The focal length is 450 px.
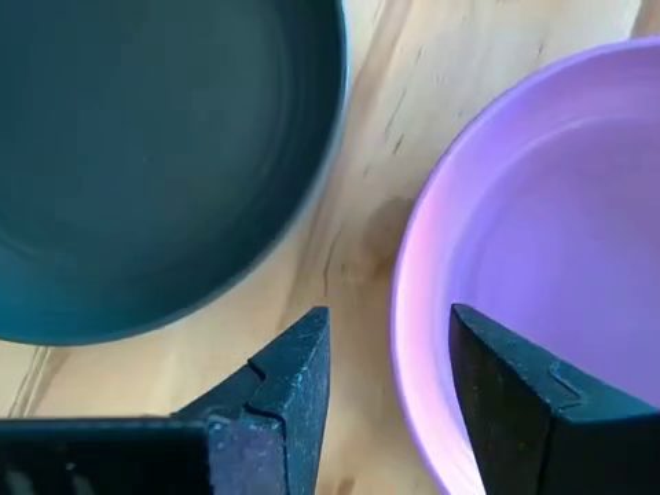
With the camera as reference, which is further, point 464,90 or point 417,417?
point 464,90

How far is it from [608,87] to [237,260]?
151mm

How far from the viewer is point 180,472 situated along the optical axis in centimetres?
3.6

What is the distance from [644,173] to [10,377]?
26.9cm

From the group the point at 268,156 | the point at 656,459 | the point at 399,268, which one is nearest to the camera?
the point at 656,459

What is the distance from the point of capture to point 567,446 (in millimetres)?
57

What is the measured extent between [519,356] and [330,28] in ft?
0.43

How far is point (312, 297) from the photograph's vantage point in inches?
7.07

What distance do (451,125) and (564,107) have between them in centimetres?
4.3

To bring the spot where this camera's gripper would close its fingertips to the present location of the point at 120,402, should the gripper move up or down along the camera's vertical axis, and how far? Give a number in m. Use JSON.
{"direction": "down", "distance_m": 0.043}

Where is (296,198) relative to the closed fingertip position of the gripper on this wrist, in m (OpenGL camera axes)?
(-0.027, 0.035, -0.047)

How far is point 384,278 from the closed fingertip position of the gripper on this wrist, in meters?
0.07

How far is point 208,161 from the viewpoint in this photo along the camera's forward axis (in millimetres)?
179

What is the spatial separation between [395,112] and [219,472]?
165 millimetres

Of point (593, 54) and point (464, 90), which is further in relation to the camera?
point (464, 90)

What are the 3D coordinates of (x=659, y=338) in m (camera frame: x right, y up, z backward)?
(0.131, -0.036, -0.171)

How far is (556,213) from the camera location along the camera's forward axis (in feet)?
0.57

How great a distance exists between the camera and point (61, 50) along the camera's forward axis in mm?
184

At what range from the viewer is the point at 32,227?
0.18m

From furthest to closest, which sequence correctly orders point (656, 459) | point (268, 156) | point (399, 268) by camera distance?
point (268, 156), point (399, 268), point (656, 459)

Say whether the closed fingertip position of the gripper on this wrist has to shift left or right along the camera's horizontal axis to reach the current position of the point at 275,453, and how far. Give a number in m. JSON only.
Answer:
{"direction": "left", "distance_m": 0.022}

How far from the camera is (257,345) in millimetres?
180

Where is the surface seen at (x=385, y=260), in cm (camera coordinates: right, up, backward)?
(2.2, -0.5, -17.8)

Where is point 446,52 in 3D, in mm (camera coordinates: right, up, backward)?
(47, 79, -180)

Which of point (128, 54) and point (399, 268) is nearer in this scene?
point (399, 268)

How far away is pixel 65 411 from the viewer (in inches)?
7.23
